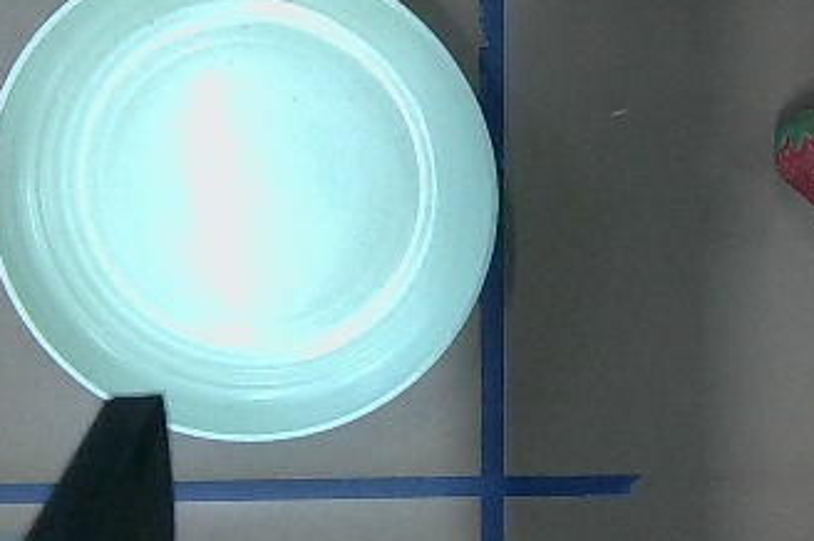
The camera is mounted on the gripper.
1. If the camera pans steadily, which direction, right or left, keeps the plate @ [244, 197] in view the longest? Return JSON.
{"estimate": "left"}
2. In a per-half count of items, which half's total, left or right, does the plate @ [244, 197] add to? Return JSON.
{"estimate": "left"}
